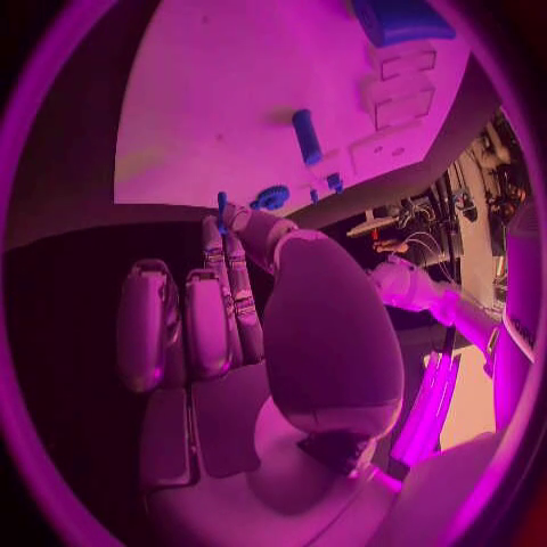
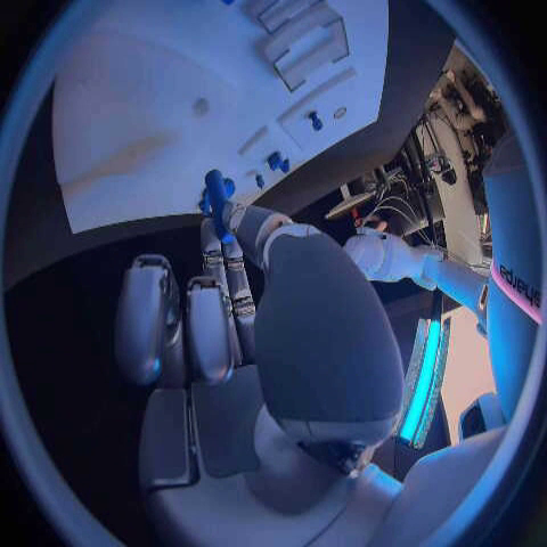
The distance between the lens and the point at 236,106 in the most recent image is 0.12 meters.
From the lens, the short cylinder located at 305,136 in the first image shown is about 0.10 meters away.
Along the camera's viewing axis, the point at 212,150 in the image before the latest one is 0.13 meters out.
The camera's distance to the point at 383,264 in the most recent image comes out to 0.33 meters.
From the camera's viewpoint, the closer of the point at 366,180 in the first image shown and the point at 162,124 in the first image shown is the point at 162,124 in the first image shown.
